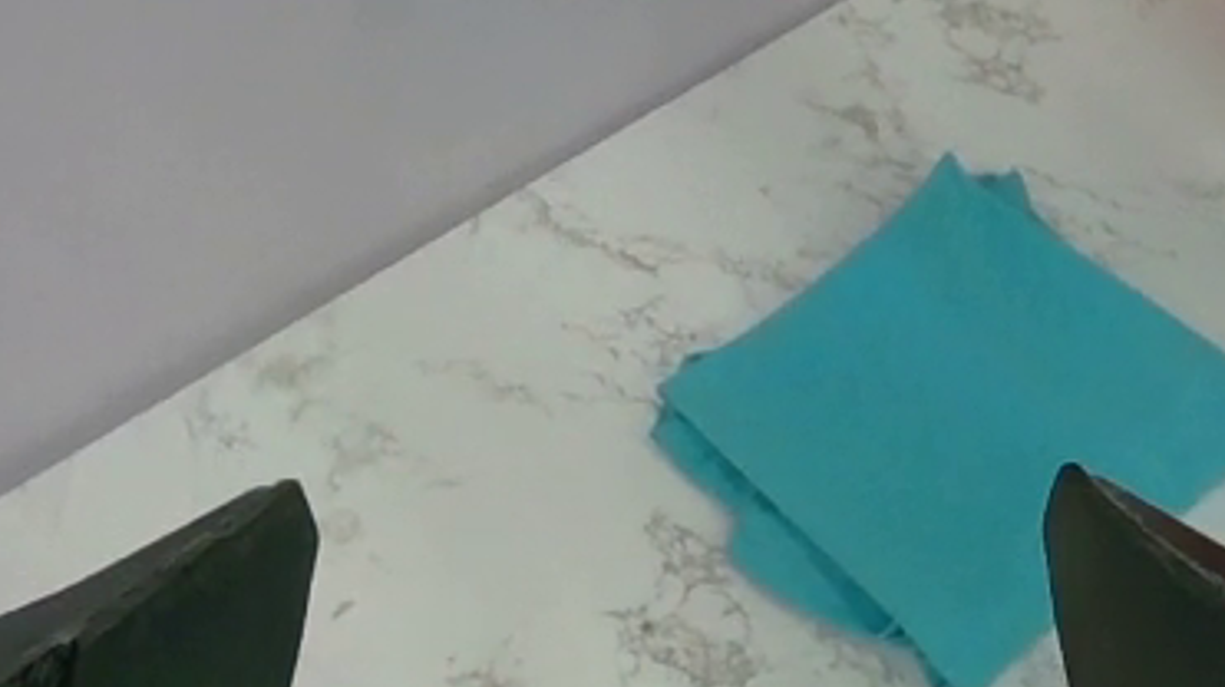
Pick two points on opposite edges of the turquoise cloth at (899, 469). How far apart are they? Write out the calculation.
True size ≈ 20.8 cm
Edges: (768, 585), (1115, 281)
Apparent size = sqrt((1115 - 768)^2 + (585 - 281)^2) = 461 px
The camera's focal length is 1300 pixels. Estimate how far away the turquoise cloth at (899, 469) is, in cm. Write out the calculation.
Distance = focal length * true size / apparent size = 1300 * 20.8 / 461 = 58.7 cm
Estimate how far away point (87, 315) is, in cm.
63.4
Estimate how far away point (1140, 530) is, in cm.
12.0
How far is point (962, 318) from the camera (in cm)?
59.2
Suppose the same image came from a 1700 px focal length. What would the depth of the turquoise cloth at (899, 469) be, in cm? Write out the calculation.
Distance = focal length * true size / apparent size = 1700 * 20.8 / 461 = 76.7 cm
